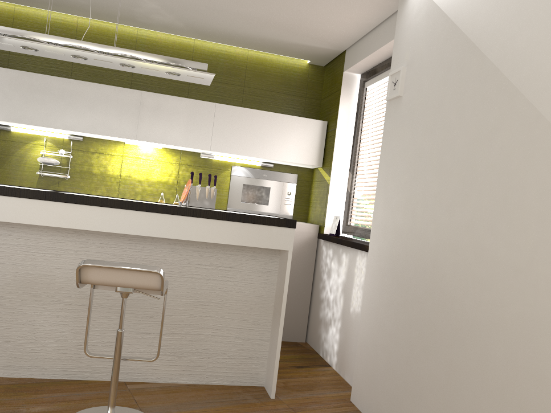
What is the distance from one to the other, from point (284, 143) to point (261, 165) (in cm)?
39

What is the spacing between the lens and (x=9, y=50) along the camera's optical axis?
3.22 meters

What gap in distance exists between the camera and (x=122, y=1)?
13.1 feet

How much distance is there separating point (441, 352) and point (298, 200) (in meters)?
2.85

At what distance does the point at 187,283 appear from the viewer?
10.6 ft

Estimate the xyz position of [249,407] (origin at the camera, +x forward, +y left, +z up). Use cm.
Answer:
(300, 15, -119)

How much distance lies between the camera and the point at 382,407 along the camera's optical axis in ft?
9.42

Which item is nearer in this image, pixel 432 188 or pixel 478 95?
pixel 478 95

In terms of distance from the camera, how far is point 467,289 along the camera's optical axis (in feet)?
7.35

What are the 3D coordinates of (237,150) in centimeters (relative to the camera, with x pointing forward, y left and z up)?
(458, 34, 51)

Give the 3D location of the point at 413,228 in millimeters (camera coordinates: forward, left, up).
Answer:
(2769, -756, -122)

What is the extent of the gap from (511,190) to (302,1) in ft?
7.26

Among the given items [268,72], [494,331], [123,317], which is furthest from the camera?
[268,72]

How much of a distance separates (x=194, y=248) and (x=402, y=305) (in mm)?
1334

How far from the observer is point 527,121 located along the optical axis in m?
1.99

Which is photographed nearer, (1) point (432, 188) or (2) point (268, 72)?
(1) point (432, 188)

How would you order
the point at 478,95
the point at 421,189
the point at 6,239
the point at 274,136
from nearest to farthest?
the point at 478,95
the point at 421,189
the point at 6,239
the point at 274,136

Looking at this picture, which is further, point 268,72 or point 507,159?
point 268,72

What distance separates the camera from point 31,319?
3.03m

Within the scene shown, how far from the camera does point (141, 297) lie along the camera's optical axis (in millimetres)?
3172

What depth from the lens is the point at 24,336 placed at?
302 cm

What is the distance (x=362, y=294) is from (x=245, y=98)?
2319 mm

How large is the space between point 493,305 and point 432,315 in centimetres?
46
